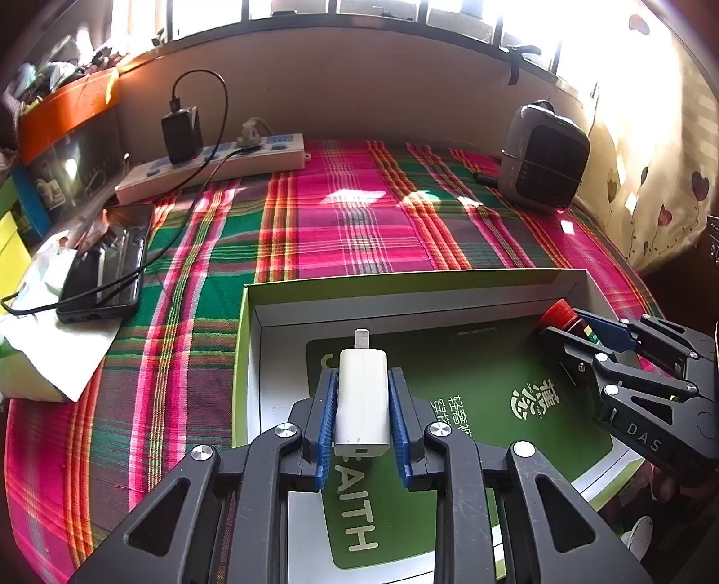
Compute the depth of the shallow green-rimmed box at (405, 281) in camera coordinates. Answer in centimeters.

14.4 cm.

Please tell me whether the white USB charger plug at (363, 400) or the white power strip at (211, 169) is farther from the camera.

The white power strip.

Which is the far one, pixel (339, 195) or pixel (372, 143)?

Pixel (372, 143).

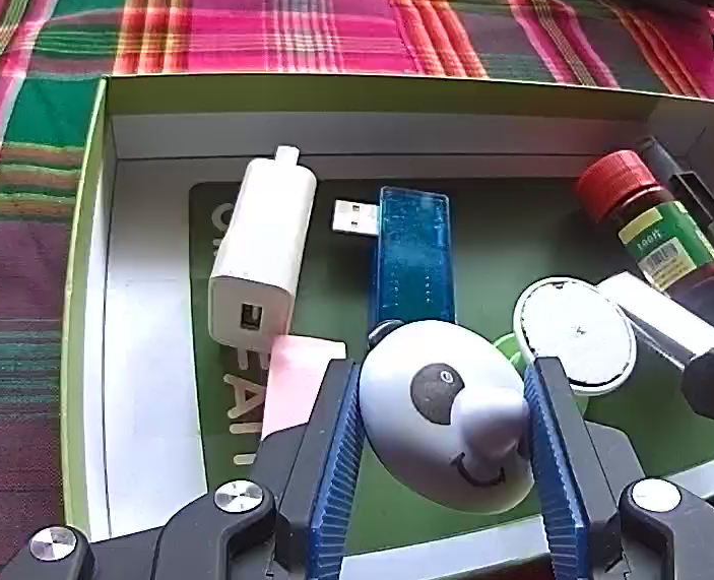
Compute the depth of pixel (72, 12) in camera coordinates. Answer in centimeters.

23.9 cm.

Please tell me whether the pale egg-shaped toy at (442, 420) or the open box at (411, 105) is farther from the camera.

The open box.

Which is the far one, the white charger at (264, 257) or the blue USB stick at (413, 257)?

The blue USB stick.

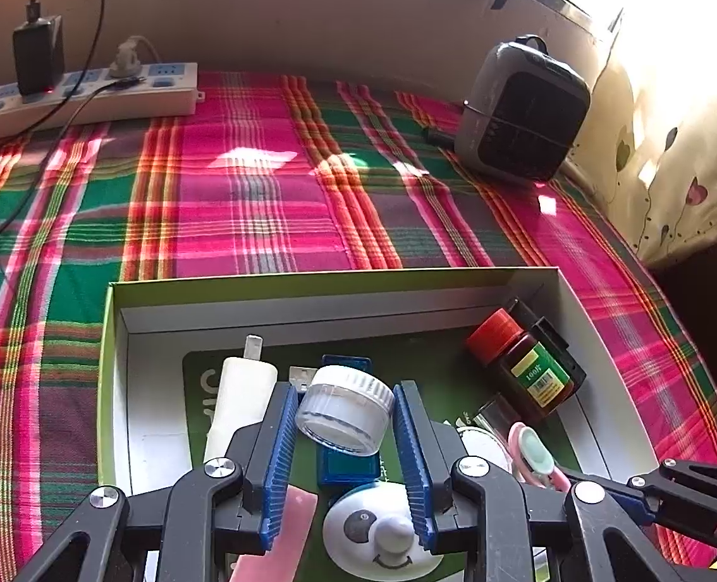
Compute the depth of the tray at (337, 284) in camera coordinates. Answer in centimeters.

17.0 cm.

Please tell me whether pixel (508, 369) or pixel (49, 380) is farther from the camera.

Pixel (508, 369).

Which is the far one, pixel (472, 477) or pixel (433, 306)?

Pixel (433, 306).

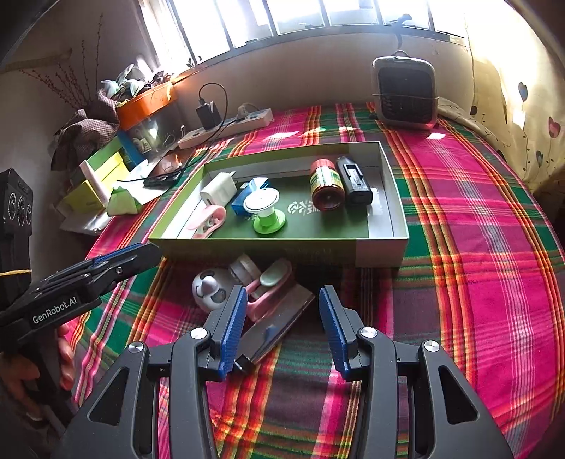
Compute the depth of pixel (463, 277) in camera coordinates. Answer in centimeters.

12.7 cm.

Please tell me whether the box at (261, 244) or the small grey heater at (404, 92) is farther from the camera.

The small grey heater.

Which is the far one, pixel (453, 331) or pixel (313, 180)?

Pixel (313, 180).

